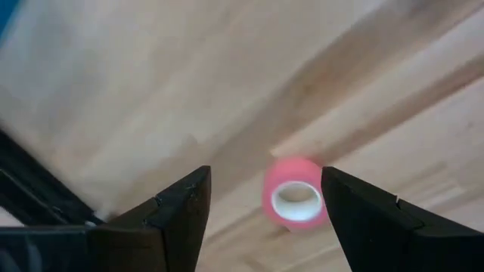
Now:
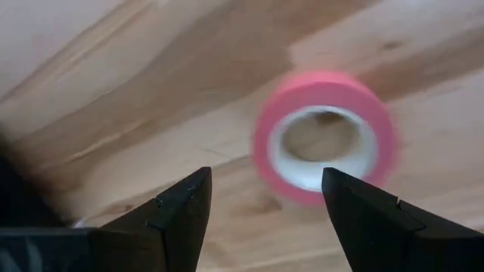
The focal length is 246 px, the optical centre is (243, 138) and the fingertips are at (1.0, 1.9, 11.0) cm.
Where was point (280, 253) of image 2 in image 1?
[294, 261]
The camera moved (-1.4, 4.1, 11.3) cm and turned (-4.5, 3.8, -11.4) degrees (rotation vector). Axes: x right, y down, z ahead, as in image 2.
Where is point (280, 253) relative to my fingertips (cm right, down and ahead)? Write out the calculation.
Match in image 1: (294, 261)
Lens distortion: small
Corrected for the turn = (294, 261) rotated by (4.5, -3.8, 11.4) degrees = (254, 243)
Parallax in x = 254 - 280 = -26 px
Pixels from centre = 254 - 243 = 11 px
Depth = (focal length * move right - pixels from centre * move ahead) / parallax = (246 * (-1.4) - 11 * 11.3) / (-26) = (-344.4 - 124.3) / (-26) = -468.7 / (-26) = 18.0 cm
Right of the camera = (x - centre x) * depth / focal length = (280 - 243) * 18.0 / 246 = 2.7 cm
Down from the camera = (y - centre y) * depth / focal length = (253 - 138) * 18.0 / 246 = 8.4 cm
From the fingertips = (right, down, depth) - fingertips = (2.7, 8.4, 18.0) - (1.0, 1.9, 11.0) = (1.7, 6.5, 7.0) cm
Between the fingers? no
